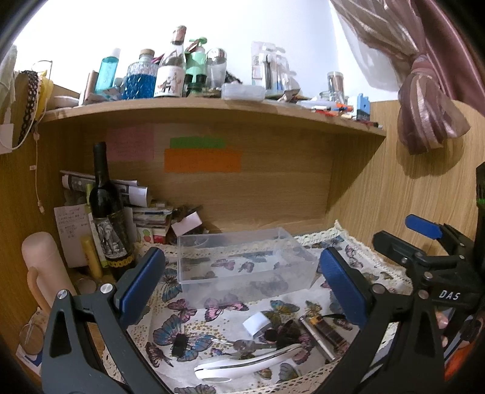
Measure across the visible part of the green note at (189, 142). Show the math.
Physical span ≈ 14.7 cm
Edges: (169, 142), (225, 142)
Apparent span = 225 - 169 = 56 px
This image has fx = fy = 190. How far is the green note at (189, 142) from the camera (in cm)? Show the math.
Distance from the camera = focal length * physical span / apparent span = 190 * 14.7 / 56 = 49.9 cm
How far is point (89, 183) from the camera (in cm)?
28.6
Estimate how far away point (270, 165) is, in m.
0.532
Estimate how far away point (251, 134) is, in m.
0.492
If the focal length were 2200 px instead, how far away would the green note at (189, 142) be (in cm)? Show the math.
Distance from the camera = focal length * physical span / apparent span = 2200 * 14.7 / 56 = 577.5 cm
